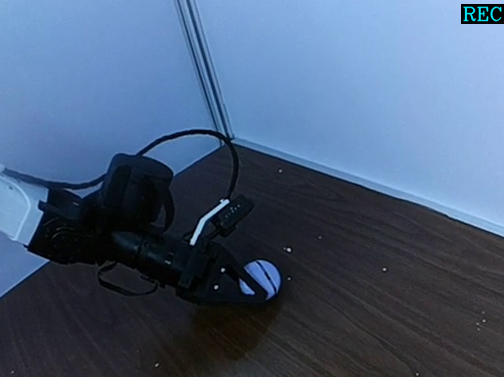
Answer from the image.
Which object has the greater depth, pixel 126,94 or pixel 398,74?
Between pixel 126,94 and pixel 398,74, the object deeper in the scene is pixel 126,94.
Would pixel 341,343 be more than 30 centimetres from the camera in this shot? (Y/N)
Y.
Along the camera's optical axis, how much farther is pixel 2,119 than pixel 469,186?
The offset in depth of pixel 2,119 relative to pixel 469,186 is 11.2 centimetres.
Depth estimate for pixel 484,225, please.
Relative to the camera, pixel 484,225 sits at a depth of 48.5 centimetres.
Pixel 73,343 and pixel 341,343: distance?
In the real scene, pixel 73,343 and pixel 341,343 are separated by 36.7 centimetres, point to point.
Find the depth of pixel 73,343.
Pixel 73,343 sits 49.5 centimetres from the camera.
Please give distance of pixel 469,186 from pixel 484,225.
The distance from pixel 469,186 to pixel 484,225 is 5.9 centimetres.
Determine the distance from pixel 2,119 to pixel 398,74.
The vector from pixel 2,119 to pixel 398,74 has a length of 65.6 centimetres.
